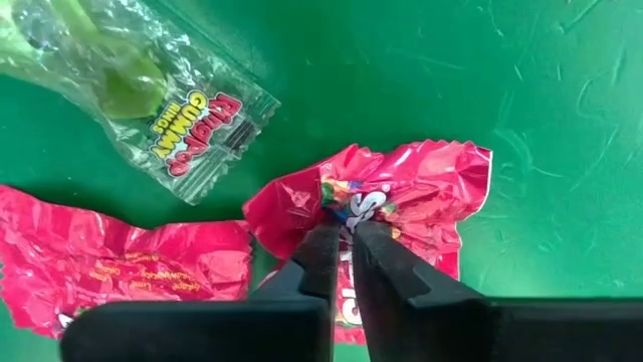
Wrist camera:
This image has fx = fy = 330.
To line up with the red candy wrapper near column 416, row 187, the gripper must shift right.
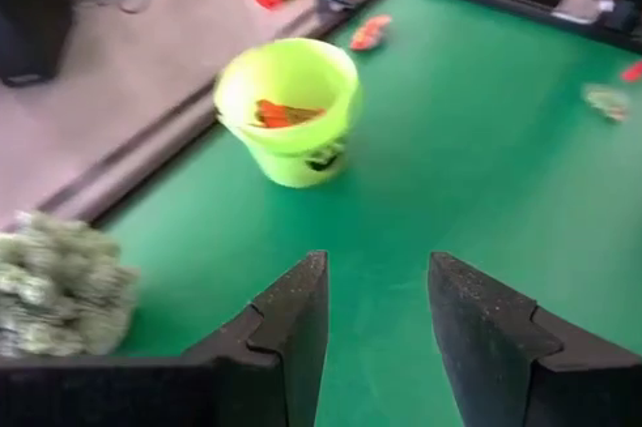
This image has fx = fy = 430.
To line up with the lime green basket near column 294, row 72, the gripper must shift left.
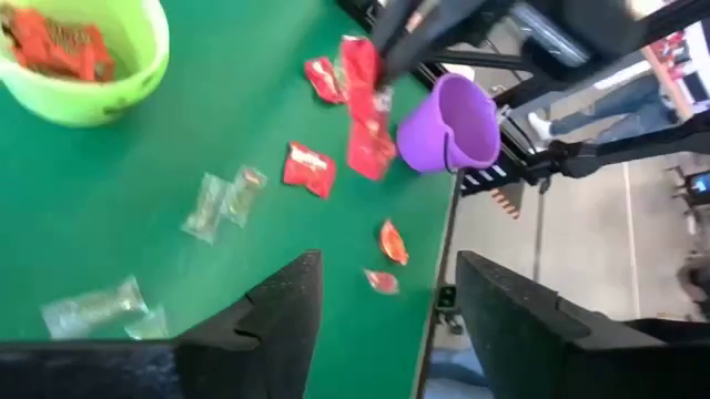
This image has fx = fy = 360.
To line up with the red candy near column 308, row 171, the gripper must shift left.
